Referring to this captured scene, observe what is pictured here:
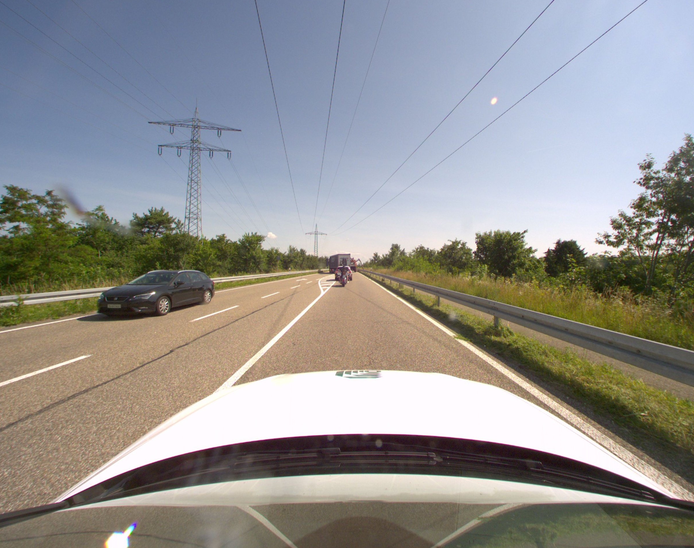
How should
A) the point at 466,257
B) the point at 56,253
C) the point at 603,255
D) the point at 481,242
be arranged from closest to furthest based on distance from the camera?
1. the point at 603,255
2. the point at 56,253
3. the point at 481,242
4. the point at 466,257

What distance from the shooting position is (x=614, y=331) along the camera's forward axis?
254 inches

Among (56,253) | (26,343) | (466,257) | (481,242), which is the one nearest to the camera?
(26,343)

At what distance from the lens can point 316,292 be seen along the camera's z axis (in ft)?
53.4

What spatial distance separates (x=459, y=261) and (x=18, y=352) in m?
40.1

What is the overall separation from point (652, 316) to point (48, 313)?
15.5 m

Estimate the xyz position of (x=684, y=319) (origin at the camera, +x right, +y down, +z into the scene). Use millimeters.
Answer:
(6440, 863, 5196)

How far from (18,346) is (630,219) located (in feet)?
79.9

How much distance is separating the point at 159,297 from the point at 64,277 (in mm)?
8941

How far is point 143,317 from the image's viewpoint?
8752 millimetres

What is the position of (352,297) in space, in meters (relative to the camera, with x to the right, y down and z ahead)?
(0.26, 1.11, 13.59)

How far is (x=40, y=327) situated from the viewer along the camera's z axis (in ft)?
24.2

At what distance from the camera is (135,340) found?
19.7 ft

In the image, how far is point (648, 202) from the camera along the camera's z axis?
41.7 feet

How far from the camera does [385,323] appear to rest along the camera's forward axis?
7.24 meters

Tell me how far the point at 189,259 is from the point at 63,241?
1236cm

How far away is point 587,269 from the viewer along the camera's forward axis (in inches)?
442

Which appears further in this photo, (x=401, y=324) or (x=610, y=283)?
(x=610, y=283)

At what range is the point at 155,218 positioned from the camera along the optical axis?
48583 mm

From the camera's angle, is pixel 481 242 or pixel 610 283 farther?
pixel 481 242

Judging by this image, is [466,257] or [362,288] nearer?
[362,288]

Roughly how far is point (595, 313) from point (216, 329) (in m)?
10.3

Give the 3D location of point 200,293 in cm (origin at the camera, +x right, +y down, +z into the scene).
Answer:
(-579, 77, 1133)
